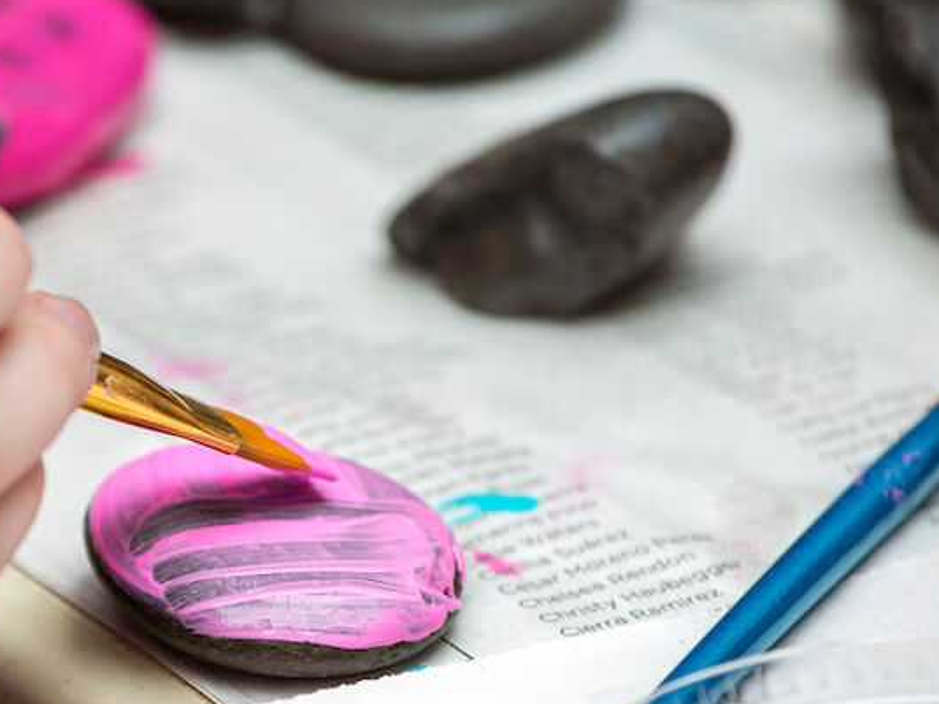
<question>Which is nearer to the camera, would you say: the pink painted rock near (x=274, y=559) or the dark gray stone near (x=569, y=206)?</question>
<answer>pink painted rock</answer>
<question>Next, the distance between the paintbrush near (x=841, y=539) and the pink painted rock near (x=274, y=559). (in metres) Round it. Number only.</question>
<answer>0.08</answer>
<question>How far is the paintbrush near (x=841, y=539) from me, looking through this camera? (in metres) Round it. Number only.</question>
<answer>0.41</answer>
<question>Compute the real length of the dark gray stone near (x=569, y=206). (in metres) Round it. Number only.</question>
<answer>0.05</answer>
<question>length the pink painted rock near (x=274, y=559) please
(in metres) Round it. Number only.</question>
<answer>0.05</answer>
